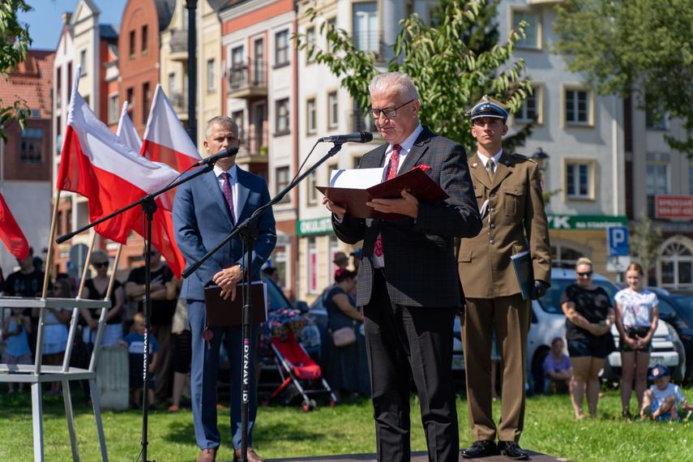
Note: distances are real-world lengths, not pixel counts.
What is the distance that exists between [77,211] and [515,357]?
5518 centimetres

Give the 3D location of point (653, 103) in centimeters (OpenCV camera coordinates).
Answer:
(1091, -454, 3272)

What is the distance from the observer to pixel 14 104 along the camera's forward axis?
8.14 m

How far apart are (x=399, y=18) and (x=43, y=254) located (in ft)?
65.8

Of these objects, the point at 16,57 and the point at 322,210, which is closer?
the point at 16,57

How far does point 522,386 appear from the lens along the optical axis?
6254 millimetres

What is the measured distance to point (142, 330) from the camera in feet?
38.7

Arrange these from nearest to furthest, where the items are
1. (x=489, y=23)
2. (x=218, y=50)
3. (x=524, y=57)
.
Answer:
(x=489, y=23), (x=524, y=57), (x=218, y=50)

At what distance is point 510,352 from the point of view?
6.32m

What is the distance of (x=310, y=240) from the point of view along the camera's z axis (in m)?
44.3

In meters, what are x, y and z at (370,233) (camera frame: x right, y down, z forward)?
(0.12, 0.01, 4.89)

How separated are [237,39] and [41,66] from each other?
39.1 metres

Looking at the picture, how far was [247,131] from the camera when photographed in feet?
159

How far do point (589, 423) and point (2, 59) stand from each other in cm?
628

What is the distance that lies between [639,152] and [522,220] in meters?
38.6

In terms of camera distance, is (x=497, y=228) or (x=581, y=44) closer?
(x=497, y=228)

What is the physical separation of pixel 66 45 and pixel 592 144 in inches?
1378

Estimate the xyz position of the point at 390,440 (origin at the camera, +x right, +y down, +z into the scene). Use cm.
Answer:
(23, 110, 482)

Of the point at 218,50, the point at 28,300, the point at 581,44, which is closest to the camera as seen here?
the point at 28,300

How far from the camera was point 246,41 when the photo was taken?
48.4 metres

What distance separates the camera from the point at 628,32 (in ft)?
106

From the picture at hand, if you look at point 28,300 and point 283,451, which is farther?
point 283,451

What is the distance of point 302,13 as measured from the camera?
43188mm
